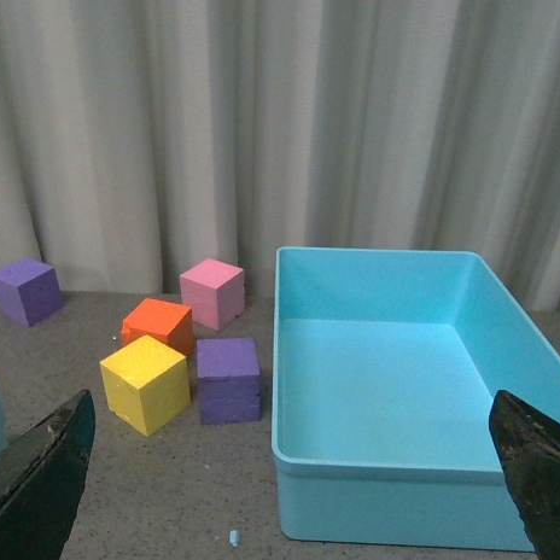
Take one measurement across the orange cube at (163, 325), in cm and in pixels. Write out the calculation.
Physical size ≈ 7.6 cm
Edges: (124, 319), (192, 331)
Size in the image = √((192 - 124)² + (331 - 319)²) = 69 px
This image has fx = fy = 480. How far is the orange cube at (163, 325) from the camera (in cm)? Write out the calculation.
Depth = focal length · physical size / size in the image = 480 · 7.6 / 69 = 52.9 cm
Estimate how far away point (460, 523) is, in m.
0.339
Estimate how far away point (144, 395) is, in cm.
43.3
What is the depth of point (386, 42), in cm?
57.1
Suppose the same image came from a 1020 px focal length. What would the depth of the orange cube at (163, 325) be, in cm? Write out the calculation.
Depth = focal length · physical size / size in the image = 1020 · 7.6 / 69 = 112.3 cm
